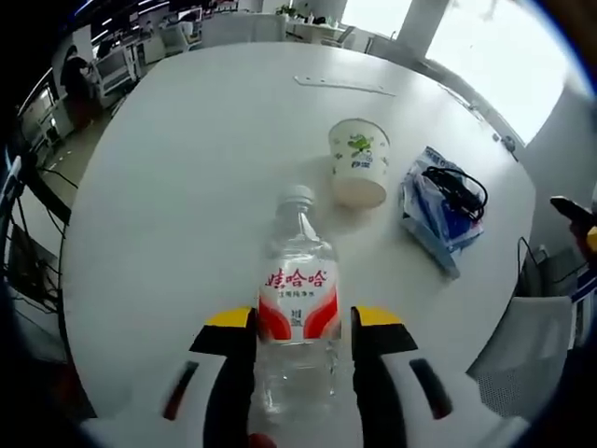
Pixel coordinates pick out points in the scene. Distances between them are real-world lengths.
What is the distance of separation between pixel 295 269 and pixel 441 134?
1.704 feet

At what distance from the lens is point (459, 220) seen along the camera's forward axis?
8.02 inches

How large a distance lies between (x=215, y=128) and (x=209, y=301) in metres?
0.23

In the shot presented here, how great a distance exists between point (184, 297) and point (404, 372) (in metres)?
0.16

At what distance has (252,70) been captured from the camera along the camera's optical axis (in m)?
0.37

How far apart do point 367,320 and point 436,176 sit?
0.26 m

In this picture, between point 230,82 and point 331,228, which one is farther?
point 230,82

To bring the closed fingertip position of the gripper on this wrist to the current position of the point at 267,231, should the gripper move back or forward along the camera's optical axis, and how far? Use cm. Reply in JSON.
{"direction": "forward", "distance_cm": 5.4}

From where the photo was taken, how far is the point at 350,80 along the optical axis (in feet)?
1.38

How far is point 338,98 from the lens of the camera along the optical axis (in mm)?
342

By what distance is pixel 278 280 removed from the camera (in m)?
0.10

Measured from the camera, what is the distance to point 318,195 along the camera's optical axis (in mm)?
208

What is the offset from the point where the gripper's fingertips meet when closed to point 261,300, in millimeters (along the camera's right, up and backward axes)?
(-22, 6, 19)

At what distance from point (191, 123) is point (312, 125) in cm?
19.1

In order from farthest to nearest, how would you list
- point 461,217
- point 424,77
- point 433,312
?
point 424,77
point 461,217
point 433,312

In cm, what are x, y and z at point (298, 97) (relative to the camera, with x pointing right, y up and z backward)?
(-1.3, 23.4, -31.5)

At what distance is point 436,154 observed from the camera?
281mm

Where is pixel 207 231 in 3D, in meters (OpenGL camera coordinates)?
(-0.091, -0.009, -0.167)

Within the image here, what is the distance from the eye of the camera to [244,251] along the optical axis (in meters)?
0.17

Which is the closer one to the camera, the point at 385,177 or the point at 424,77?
the point at 385,177

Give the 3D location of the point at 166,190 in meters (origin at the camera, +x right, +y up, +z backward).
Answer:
(-0.156, 0.036, -0.180)

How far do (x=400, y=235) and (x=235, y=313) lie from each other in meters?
0.18

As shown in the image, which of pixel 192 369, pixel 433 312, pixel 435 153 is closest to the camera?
pixel 192 369

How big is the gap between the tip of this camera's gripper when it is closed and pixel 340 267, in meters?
0.06

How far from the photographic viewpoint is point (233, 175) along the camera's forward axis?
0.20 metres

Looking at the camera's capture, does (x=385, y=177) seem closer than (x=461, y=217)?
Yes

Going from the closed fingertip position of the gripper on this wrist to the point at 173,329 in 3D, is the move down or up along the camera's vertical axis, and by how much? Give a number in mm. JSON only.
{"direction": "down", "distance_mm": 40}
